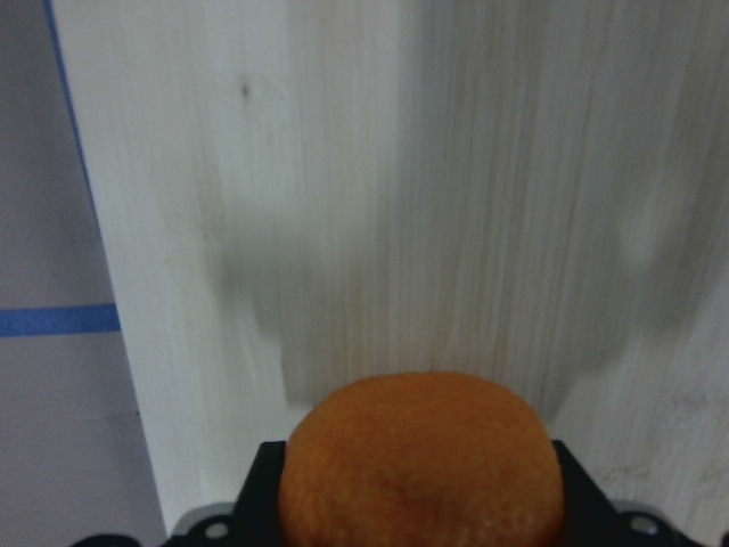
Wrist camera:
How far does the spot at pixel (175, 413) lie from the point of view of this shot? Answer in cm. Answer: Around 18.1 centimeters.
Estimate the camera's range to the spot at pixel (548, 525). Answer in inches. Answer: Roughly 4.5 inches.
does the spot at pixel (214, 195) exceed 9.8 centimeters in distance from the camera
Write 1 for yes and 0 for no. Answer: 1
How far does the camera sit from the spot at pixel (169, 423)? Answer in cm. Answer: 18.3 centimeters or so.
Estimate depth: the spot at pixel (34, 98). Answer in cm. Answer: 14.8 centimeters from the camera.
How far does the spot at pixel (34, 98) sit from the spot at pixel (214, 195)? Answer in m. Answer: Around 0.057 meters, point to point.
